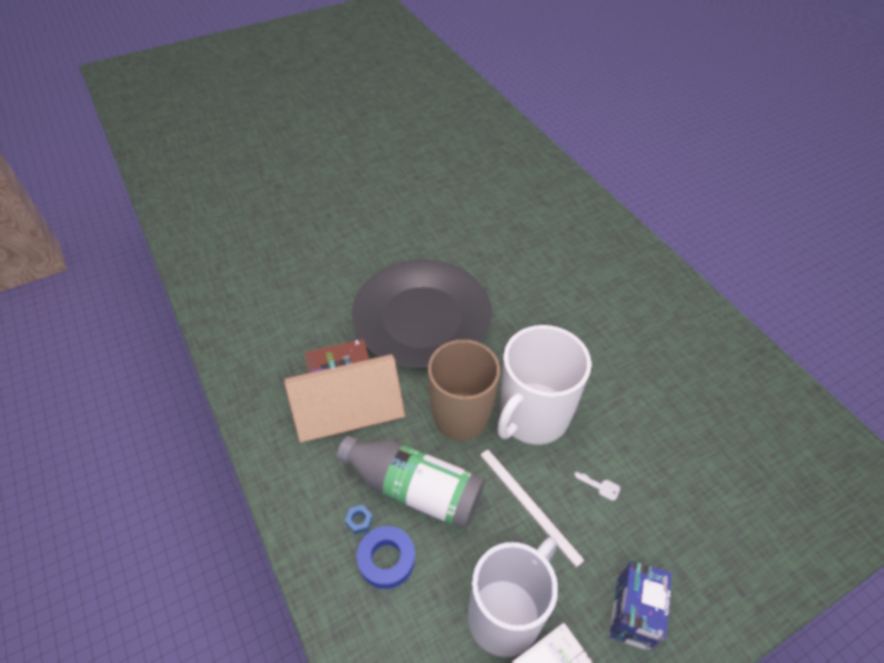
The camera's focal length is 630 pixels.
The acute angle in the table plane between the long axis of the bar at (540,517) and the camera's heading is 37°.
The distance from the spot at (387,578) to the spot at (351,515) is 8.1 centimetres.
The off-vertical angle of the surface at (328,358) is 90°.
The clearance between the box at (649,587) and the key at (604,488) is 8.6 centimetres.
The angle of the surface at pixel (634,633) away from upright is 1°.
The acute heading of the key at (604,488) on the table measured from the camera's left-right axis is 30°.
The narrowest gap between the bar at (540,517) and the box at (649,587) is 3.9 centimetres.
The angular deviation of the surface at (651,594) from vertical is 90°.
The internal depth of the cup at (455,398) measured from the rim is 10.2 centimetres.
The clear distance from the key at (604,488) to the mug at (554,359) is 4.8 centimetres.
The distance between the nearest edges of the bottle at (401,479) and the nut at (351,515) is 1.9 centimetres.
